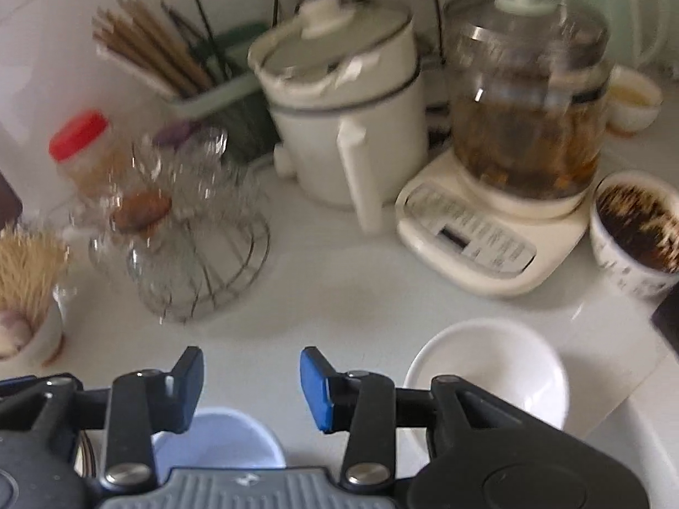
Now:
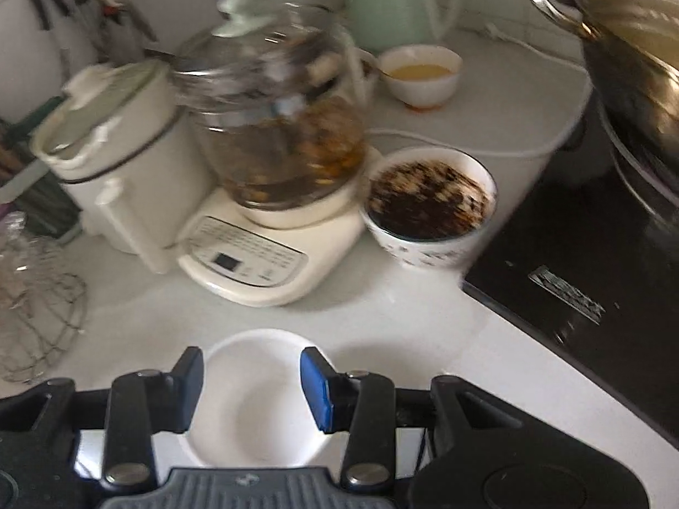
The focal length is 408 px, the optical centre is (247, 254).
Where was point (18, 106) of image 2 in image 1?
[213, 21]
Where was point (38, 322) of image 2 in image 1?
[211, 257]
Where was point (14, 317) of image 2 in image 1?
[188, 246]
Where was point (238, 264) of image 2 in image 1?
[466, 243]
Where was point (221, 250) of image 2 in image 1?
[448, 225]
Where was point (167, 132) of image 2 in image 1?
[407, 87]
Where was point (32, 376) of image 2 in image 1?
[191, 314]
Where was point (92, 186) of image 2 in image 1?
[322, 122]
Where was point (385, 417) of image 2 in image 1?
on the gripper
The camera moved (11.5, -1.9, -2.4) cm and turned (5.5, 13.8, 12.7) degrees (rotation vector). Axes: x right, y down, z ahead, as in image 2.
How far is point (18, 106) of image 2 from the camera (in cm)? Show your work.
Same point in image 1: (213, 21)
Lens distortion: too large to triangulate
Estimated depth ~ 52.3 cm
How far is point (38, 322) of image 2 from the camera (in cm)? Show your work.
Same point in image 1: (211, 257)
Lens distortion: too large to triangulate
Estimated depth ~ 46.8 cm
